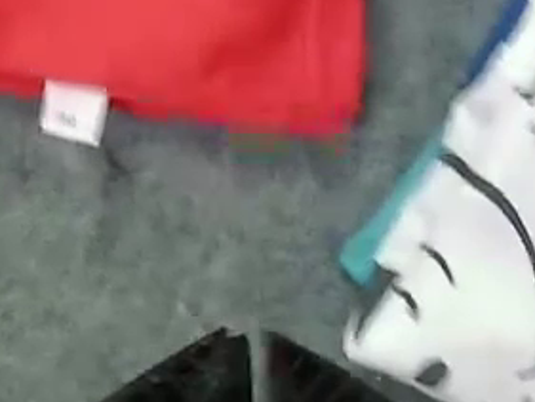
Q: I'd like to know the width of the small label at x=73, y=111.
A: 1.7 cm
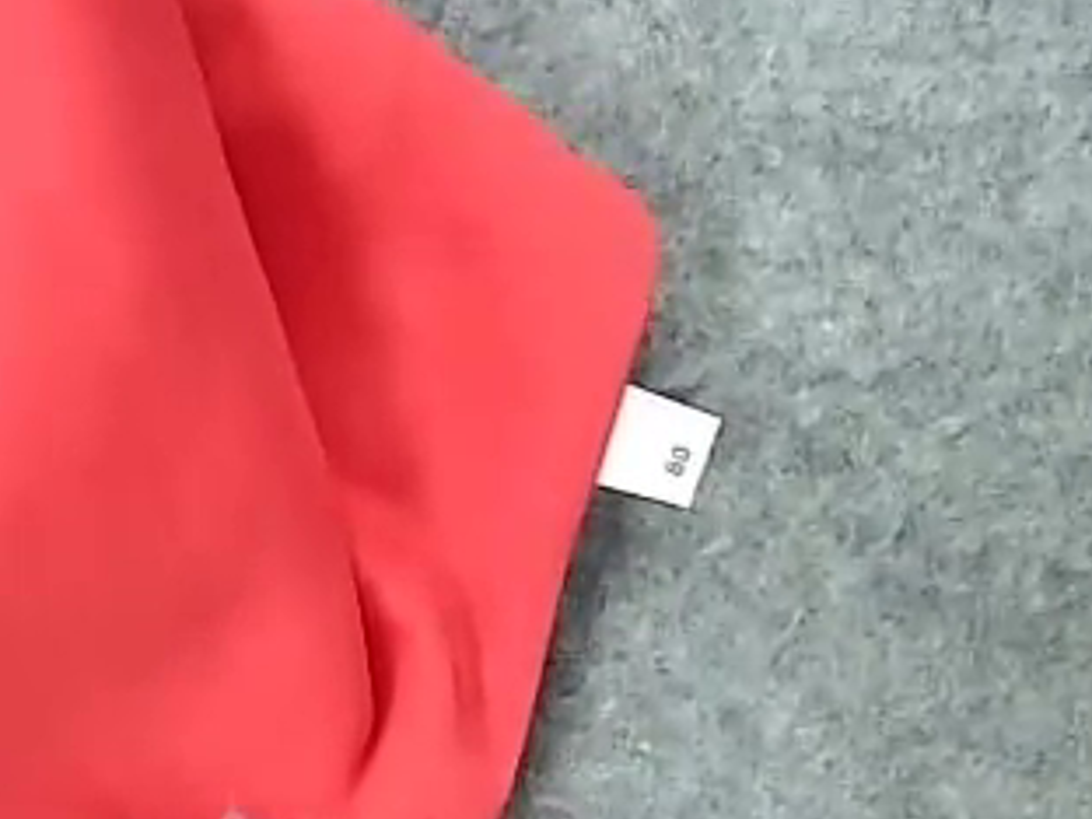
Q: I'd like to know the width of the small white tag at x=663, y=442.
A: 1.5 cm
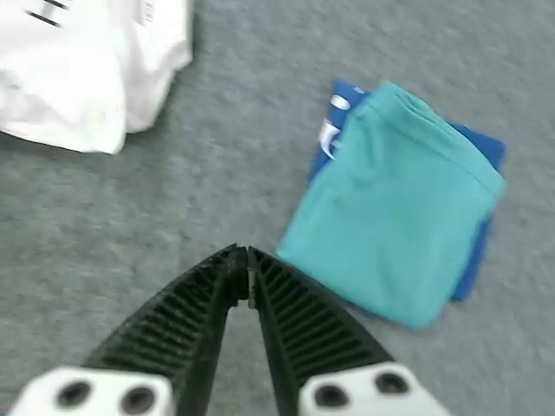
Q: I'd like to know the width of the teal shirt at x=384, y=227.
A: 14.3 cm
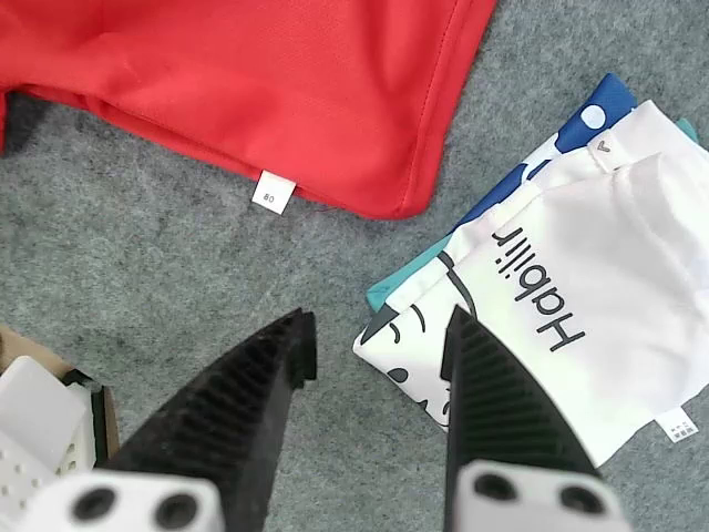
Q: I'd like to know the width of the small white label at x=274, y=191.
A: 1.5 cm
